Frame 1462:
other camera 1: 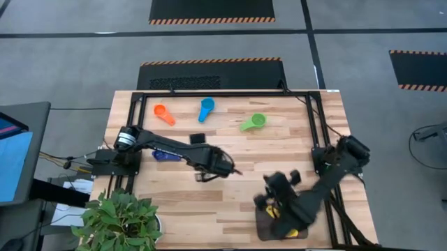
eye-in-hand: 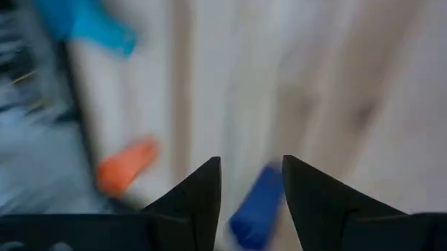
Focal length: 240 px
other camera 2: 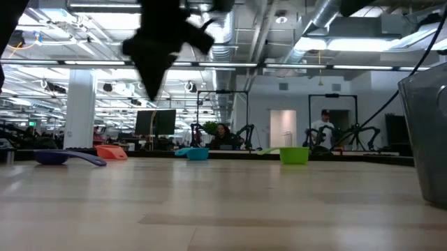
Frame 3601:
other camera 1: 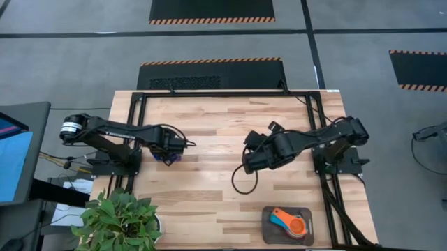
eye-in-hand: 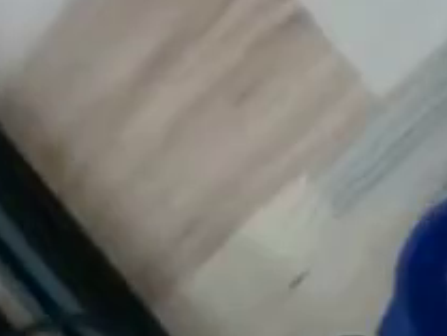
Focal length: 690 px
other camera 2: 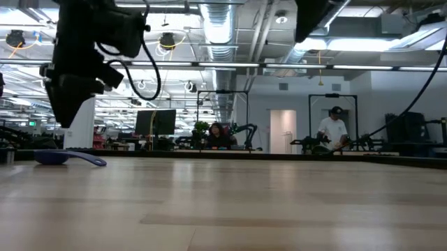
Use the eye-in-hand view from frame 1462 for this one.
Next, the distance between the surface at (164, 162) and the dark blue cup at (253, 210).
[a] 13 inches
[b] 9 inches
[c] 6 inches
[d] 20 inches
[c]
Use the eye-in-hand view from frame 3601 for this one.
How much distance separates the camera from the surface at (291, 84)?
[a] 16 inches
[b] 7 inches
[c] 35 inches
[b]
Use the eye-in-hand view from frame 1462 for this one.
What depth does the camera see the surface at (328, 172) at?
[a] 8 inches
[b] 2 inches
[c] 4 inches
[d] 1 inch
[a]
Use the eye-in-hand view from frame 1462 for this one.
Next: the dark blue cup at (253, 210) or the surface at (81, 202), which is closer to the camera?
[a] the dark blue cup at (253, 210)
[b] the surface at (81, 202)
[a]
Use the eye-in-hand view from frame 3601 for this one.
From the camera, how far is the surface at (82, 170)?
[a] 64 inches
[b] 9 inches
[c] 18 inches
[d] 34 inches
[b]
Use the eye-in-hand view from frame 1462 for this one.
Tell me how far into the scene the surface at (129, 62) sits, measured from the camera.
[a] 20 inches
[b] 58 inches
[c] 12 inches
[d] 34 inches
[c]
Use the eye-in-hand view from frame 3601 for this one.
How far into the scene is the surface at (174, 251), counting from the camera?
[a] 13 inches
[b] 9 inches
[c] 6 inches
[b]
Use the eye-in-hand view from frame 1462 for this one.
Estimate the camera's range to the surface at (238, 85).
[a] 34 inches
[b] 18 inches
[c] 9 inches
[c]
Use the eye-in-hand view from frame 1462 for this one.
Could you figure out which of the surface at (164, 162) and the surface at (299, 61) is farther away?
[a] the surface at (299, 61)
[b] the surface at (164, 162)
[b]
